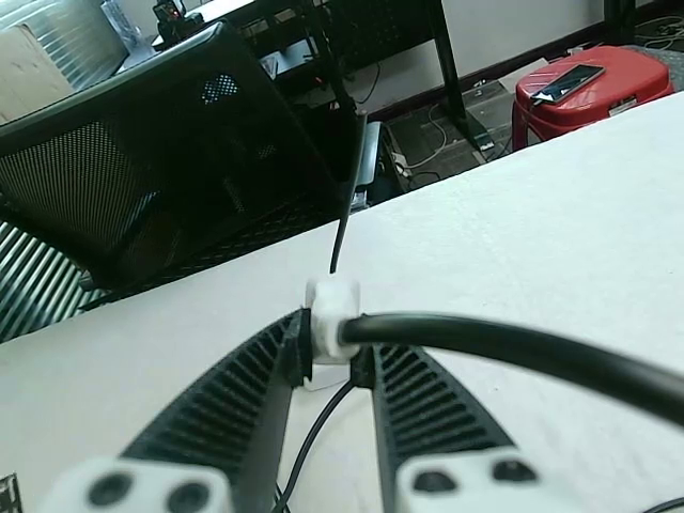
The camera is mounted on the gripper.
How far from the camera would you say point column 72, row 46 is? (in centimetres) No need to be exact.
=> 150 cm from the camera.
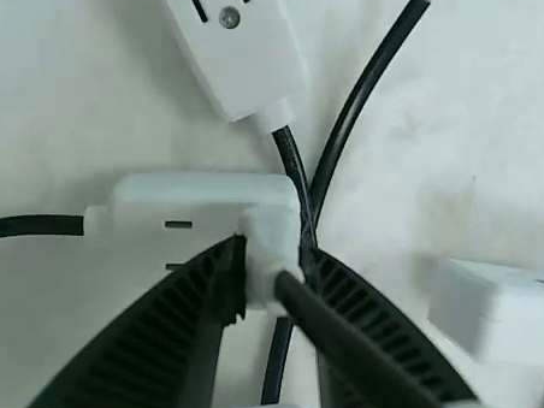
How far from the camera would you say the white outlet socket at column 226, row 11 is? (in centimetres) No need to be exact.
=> 16 cm from the camera.
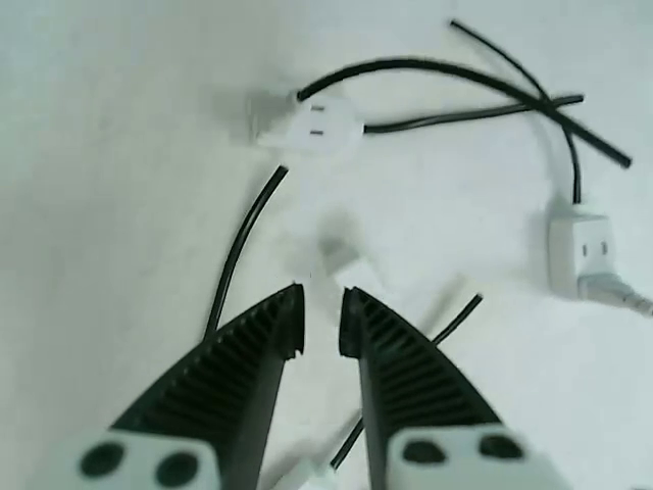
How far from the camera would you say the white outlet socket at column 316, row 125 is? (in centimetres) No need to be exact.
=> 24 cm from the camera.
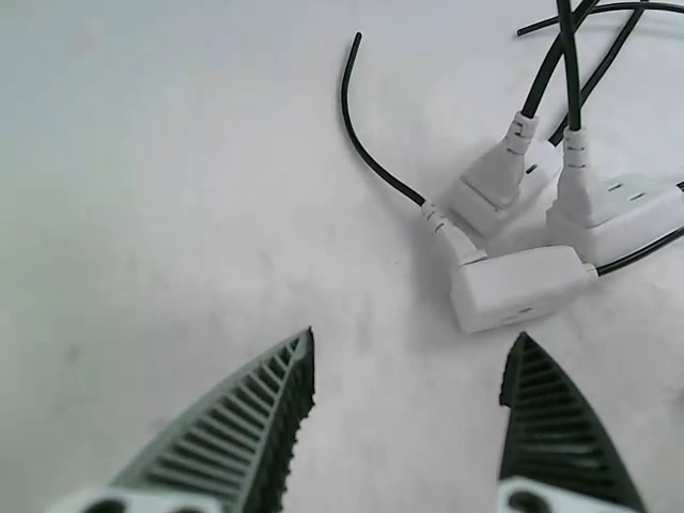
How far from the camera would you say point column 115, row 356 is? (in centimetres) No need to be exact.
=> 23 cm from the camera.
